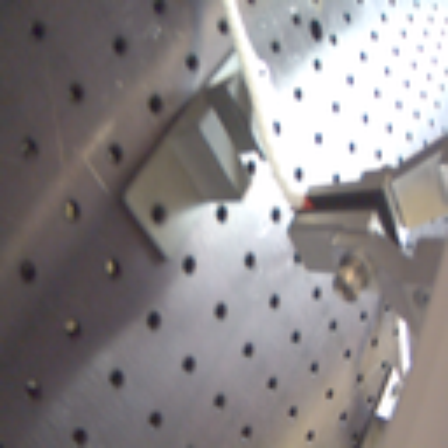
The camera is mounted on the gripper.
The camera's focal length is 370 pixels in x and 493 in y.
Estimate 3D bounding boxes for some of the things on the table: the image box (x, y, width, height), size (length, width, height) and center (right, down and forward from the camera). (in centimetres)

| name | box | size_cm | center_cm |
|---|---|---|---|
| gray metal bracket | [122, 77, 134, 182] | [5.0, 2.9, 2.8] | [-1.1, -1.6, 14.7] |

